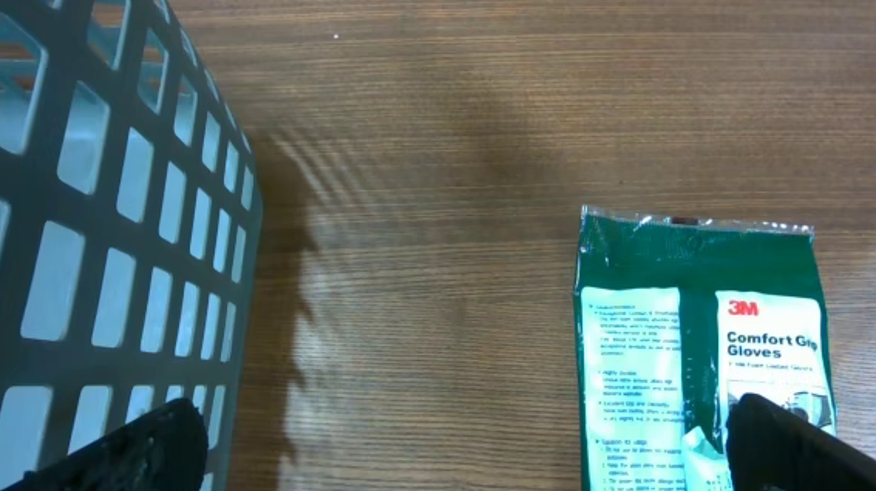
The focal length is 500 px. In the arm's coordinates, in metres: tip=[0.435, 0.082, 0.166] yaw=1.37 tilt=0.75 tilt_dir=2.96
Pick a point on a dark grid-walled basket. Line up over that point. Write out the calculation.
Dark grid-walled basket: pixel (118, 207)
Spot straight below the gripper: (471, 408)
Error right in the picture ≈ -0.101 m
Error up in the picture ≈ 0.056 m
Picture right, in the arm's axes = (cos(yaw), sin(yaw)) = (cos(1.37), sin(1.37)) = (0.199, 0.980)
Picture up, in the arm's axes = (-sin(yaw), cos(yaw)) = (-0.980, 0.199)
Move = error right * picture right + error up * picture up = -0.101 * (0.199, 0.980) + 0.056 * (-0.980, 0.199) = (-0.075, -0.088) m
Goal = tip + move = (0.435, 0.082) + (-0.075, -0.088) = (0.360, -0.006) m
Length of the move = sqrt((-0.075)^2 + (-0.088)^2) = 0.116 m
Lined up before moving (within 0.02 m)? 0.116 >= 0.02, so no
